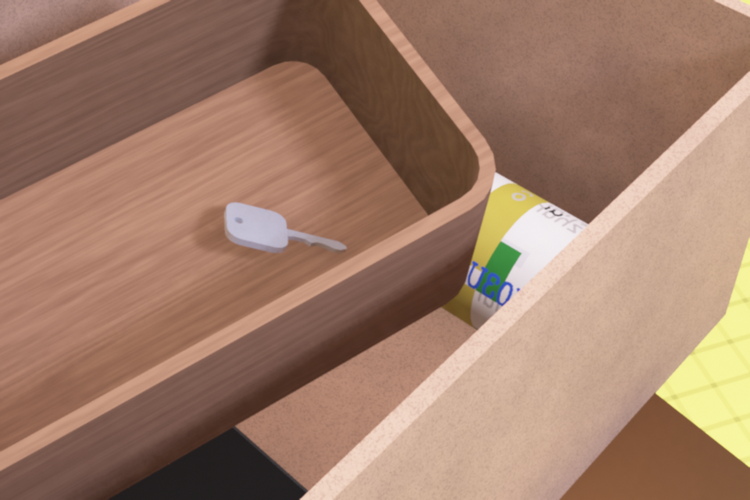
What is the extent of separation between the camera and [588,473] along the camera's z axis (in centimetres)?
61.3

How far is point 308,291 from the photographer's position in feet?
1.568

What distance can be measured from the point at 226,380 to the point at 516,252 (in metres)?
0.173

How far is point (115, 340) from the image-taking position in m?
0.547

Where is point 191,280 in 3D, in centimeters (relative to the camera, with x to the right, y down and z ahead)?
(-7.4, 1.2, 56.1)

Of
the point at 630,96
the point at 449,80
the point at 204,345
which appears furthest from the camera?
the point at 449,80

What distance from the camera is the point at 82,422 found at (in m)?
0.451

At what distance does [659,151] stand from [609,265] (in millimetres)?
157

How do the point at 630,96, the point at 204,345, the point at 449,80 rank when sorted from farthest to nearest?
the point at 449,80 > the point at 630,96 > the point at 204,345

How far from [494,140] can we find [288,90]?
0.145m

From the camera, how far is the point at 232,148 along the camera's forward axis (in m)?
0.590

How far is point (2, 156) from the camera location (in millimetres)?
548

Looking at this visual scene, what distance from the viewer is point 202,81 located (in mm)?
588

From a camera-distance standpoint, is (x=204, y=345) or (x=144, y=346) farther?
(x=144, y=346)

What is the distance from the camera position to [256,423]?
62.7 cm

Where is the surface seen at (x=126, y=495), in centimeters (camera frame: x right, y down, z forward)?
(-10.4, 10.3, 58.9)

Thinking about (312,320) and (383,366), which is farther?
(383,366)

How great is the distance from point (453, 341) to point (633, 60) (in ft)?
0.507

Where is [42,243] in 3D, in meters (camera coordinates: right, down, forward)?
(-0.134, -0.003, 0.565)

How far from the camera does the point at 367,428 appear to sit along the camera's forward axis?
24.64 inches

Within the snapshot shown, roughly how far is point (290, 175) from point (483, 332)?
0.546 ft

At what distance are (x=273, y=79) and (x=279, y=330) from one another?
0.161 m
